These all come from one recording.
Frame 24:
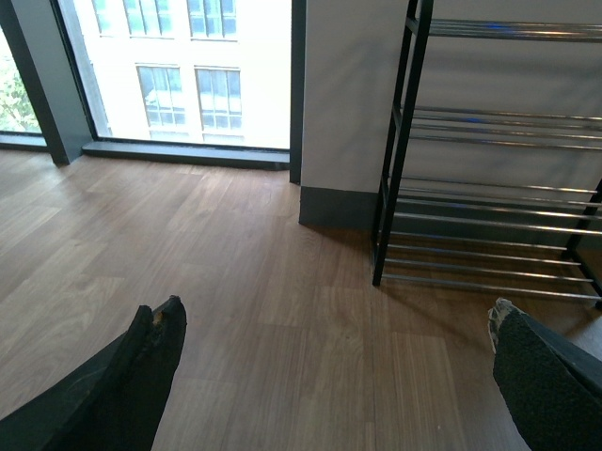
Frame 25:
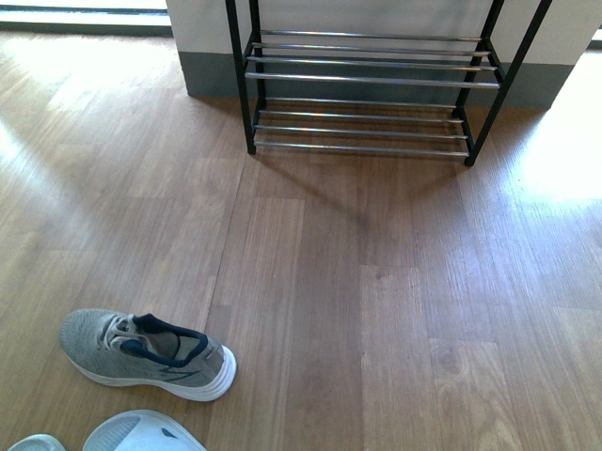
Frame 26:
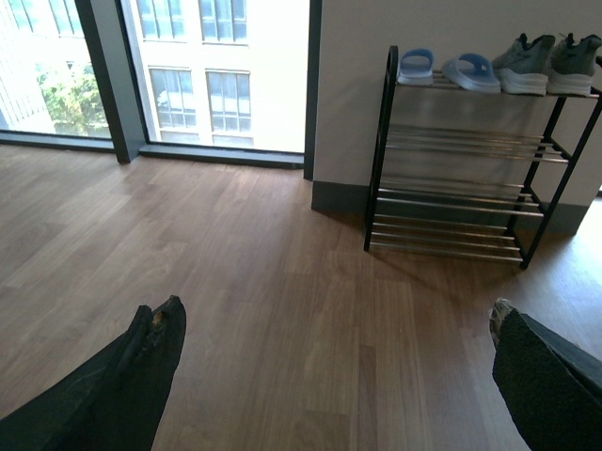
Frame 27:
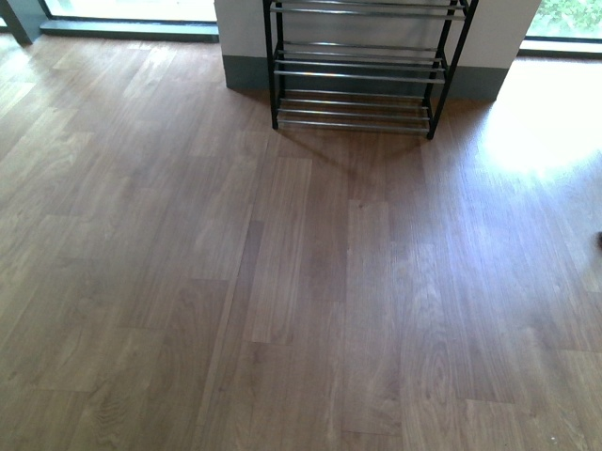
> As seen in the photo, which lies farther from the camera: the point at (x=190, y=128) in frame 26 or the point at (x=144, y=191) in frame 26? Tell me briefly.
The point at (x=190, y=128) in frame 26 is farther.
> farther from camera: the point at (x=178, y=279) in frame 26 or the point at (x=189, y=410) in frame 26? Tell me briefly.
Looks like the point at (x=178, y=279) in frame 26.
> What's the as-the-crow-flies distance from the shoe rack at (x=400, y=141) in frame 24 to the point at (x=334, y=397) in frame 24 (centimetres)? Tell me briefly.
About 46.8 centimeters.
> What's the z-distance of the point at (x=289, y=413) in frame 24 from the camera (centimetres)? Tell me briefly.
It's 60.5 centimeters away.
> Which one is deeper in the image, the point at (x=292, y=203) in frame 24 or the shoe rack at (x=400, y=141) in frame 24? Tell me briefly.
It's the point at (x=292, y=203) in frame 24.
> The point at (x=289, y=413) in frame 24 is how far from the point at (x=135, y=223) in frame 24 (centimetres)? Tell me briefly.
Close to 73.5 centimeters.
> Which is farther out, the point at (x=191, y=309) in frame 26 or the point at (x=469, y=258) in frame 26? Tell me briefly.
The point at (x=469, y=258) in frame 26 is more distant.
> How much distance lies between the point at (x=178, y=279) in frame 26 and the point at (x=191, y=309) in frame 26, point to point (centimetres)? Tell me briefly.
They're about 12.4 centimeters apart.
